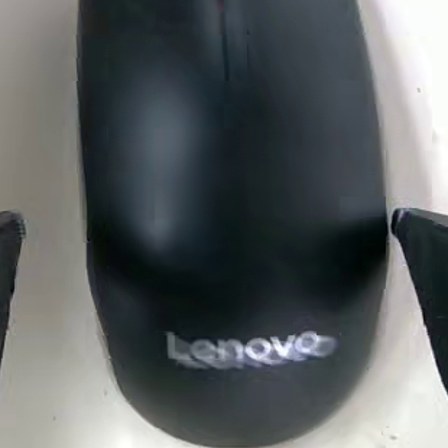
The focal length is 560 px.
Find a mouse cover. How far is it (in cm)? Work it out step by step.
Location: (230, 161)
Edges: (83, 180), (383, 162)
Size in pixels = sqrt((383 - 83)**2 + (180 - 162)**2) = 301 px
Actual size ~ 5.8 cm
Distance from the camera = focal length * actual size / size in pixels = 560 * 5.8 / 301 = 10.8 cm
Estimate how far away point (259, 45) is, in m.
0.107
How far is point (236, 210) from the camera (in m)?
0.099
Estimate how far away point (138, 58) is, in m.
0.111
